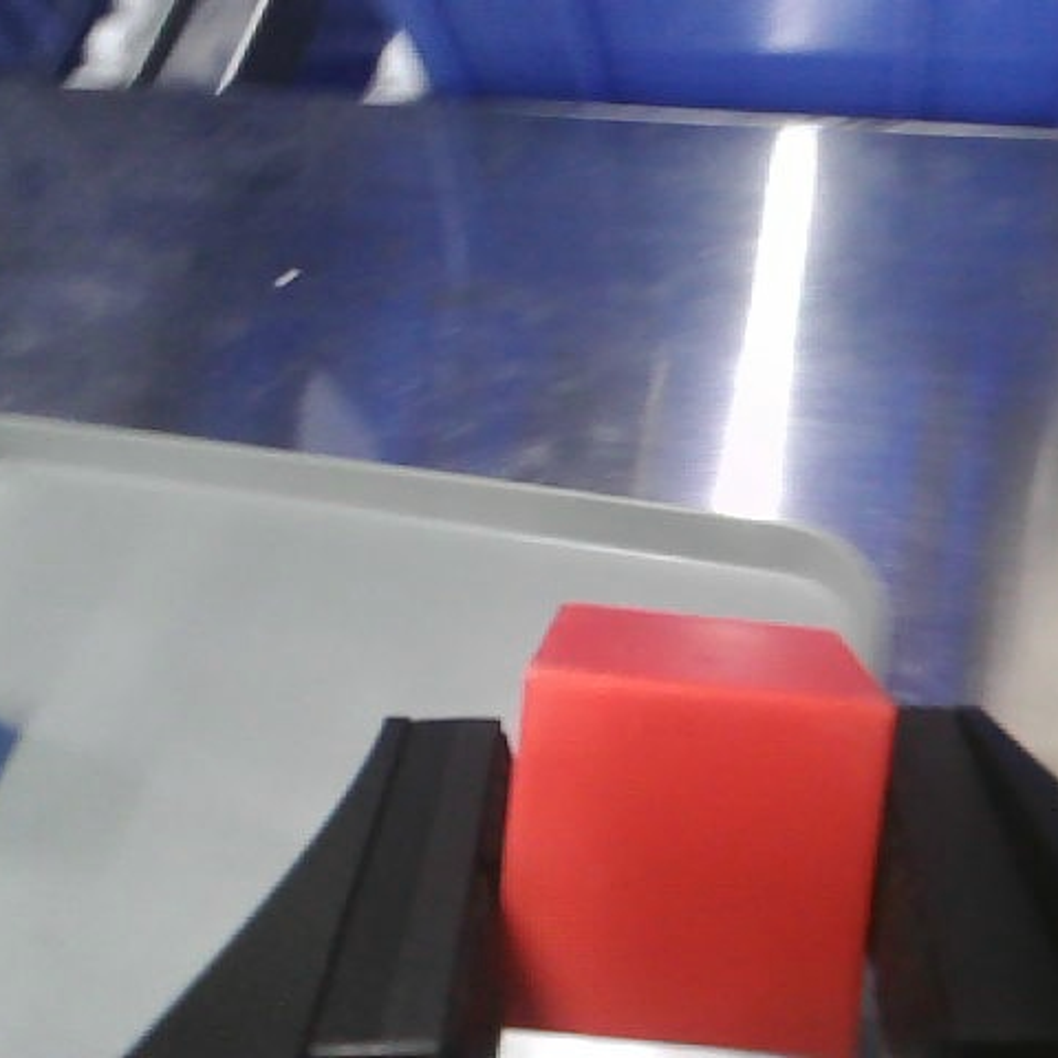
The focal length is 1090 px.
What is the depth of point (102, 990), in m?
0.30
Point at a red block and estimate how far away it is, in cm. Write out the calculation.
Location: (697, 787)
Endpoints: (510, 810), (874, 850)
Apparent size = sqrt((874 - 510)^2 + (850 - 810)^2) = 366 px
Actual size ≈ 3.2 cm
Depth = focal length * actual size / apparent size = 1090 * 3.2 / 366 = 9.5 cm
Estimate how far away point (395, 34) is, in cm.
47.5
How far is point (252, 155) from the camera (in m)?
0.48
